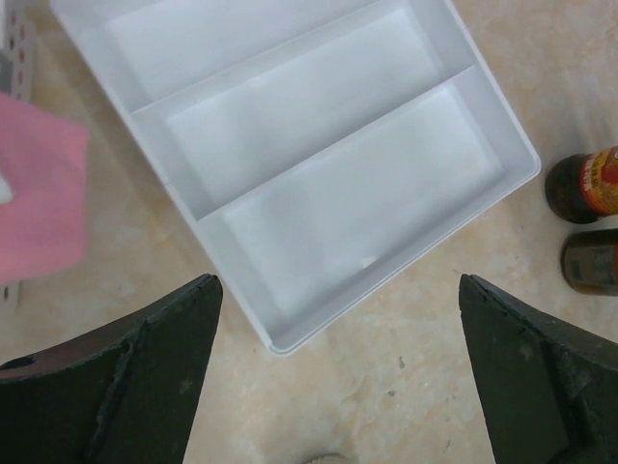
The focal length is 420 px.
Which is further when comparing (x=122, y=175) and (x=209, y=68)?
(x=209, y=68)

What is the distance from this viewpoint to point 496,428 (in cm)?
11.1

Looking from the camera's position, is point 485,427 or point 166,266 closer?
point 166,266

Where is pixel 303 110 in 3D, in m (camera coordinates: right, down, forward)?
(-0.004, -0.097, 0.335)

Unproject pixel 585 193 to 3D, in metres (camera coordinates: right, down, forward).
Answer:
(0.241, -0.033, 0.345)

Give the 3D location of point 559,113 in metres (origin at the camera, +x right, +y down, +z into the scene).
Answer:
(0.252, -0.119, 0.401)

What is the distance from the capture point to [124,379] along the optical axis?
0.280 feet

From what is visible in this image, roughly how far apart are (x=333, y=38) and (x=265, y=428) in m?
0.31

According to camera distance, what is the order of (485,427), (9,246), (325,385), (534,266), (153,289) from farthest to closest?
(534,266), (485,427), (325,385), (153,289), (9,246)

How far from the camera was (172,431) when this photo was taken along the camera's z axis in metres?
0.11

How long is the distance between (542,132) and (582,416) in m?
0.39

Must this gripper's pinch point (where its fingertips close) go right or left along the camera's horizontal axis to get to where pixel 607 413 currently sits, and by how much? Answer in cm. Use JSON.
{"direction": "right", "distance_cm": 3.9}

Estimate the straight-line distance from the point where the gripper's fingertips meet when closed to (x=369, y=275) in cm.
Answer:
18.9

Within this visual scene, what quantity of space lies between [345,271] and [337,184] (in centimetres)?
7.0

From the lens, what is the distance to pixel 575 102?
0.41 m

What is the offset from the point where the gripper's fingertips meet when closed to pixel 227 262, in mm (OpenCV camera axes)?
(-70, 3, 162)

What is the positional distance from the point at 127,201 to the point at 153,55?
0.361ft

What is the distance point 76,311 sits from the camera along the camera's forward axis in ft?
0.94

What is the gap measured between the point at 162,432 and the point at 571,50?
19.56 inches

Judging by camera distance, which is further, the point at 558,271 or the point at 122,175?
the point at 558,271

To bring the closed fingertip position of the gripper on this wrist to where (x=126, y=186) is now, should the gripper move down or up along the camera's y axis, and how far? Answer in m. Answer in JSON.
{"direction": "up", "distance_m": 0.052}

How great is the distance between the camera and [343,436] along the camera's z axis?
0.32 m

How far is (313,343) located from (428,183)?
165 mm

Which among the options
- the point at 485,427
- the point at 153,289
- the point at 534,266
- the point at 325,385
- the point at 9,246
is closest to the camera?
the point at 9,246

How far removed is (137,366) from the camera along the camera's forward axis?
0.297ft

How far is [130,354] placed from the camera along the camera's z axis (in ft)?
0.29

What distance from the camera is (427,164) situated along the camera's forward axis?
356mm
